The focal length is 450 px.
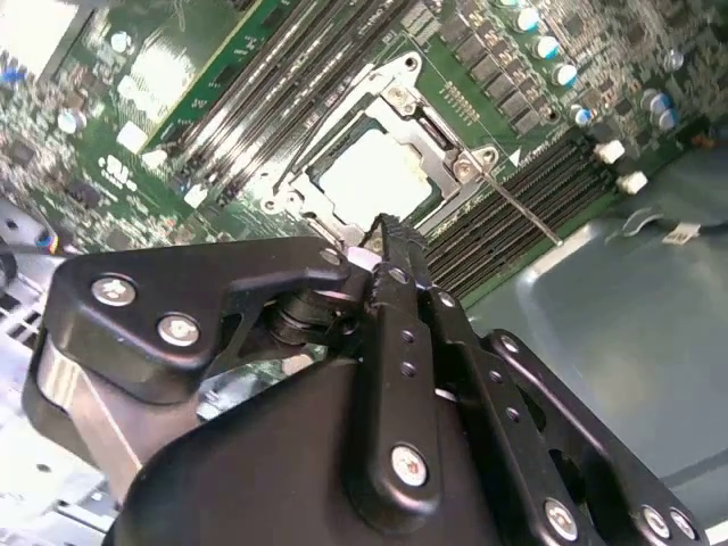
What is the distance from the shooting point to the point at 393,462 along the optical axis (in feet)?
0.20

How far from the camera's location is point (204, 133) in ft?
0.69

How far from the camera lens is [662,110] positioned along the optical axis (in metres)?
0.20

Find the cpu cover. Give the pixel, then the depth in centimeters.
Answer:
(400, 101), 19.8 centimeters

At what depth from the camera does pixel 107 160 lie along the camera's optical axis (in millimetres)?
221

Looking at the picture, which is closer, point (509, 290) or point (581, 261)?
point (581, 261)

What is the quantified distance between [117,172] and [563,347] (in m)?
0.23

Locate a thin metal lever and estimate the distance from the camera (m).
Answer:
[520,205], 0.225 m

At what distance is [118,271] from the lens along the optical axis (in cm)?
7.3

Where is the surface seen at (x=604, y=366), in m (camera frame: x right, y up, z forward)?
(0.095, -0.037, 0.175)

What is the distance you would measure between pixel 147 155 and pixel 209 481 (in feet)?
0.59

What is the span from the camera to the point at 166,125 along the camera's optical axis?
0.595ft

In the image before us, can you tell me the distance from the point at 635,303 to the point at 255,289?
16.3 centimetres

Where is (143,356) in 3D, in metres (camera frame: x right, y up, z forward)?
(-0.031, -0.012, 0.063)

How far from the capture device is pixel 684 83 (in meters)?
0.20

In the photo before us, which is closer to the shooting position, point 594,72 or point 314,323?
point 314,323

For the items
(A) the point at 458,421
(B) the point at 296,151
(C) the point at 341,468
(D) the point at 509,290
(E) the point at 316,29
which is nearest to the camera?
(C) the point at 341,468

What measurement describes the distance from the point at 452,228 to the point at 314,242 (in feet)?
0.43

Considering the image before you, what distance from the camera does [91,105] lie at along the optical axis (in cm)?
20.7
